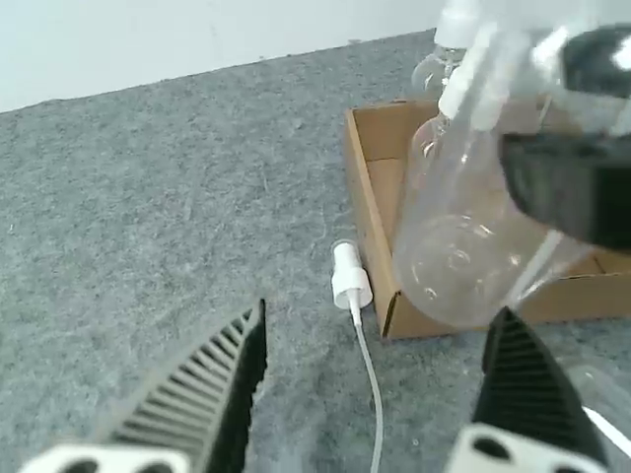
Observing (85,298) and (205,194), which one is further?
(205,194)

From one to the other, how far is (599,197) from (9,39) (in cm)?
47.1

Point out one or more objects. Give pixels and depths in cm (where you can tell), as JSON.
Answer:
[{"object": "held bottle", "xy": [463, 226]}, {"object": "box", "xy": [366, 182], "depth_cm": 26.8}]

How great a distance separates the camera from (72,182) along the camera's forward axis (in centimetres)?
35.8

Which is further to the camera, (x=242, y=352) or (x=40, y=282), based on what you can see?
(x=40, y=282)

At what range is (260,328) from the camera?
0.119 m

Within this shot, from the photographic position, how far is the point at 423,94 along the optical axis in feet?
0.908

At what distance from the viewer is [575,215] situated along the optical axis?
6.9 cm

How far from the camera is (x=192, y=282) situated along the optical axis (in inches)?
11.51

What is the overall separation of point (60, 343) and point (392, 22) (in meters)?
0.431

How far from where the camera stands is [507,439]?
74 mm

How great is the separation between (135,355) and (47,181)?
186 mm

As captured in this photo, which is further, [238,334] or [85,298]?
[85,298]

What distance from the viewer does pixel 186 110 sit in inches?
16.30

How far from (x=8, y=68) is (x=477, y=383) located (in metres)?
0.459

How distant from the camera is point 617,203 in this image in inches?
2.43

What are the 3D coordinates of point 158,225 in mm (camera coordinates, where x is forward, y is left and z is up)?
(325, 114, 11)

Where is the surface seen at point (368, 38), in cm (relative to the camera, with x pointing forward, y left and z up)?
(48.2, -5.8, 21.8)
